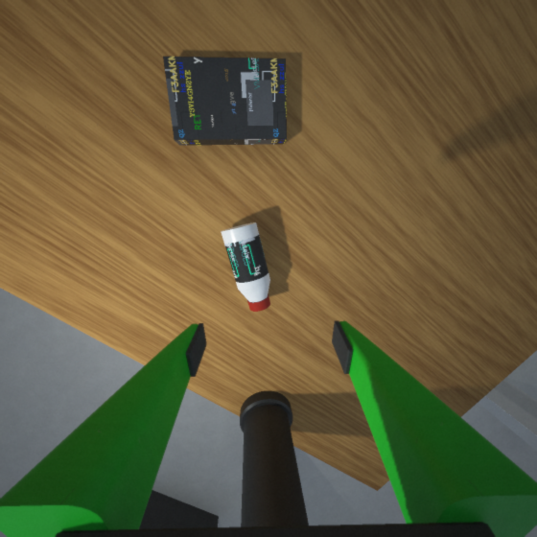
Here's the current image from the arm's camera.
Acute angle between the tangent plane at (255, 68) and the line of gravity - 90°
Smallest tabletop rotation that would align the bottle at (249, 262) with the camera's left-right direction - 76°
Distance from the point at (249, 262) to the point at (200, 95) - 7.4 inches
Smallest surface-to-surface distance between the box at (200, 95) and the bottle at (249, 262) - 3.7 inches
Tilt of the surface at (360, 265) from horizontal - 0°
